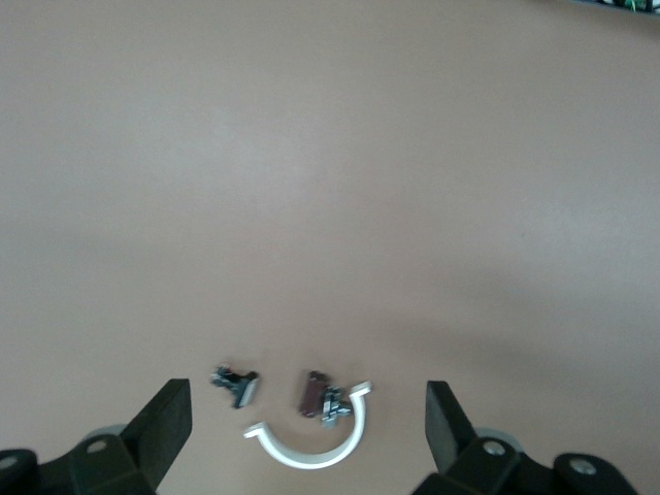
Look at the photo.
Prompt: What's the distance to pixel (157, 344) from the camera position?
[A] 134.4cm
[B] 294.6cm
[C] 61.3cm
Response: [C] 61.3cm

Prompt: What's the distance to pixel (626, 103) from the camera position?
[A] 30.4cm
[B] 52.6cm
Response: [B] 52.6cm

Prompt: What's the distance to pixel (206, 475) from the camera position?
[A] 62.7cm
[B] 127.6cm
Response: [A] 62.7cm

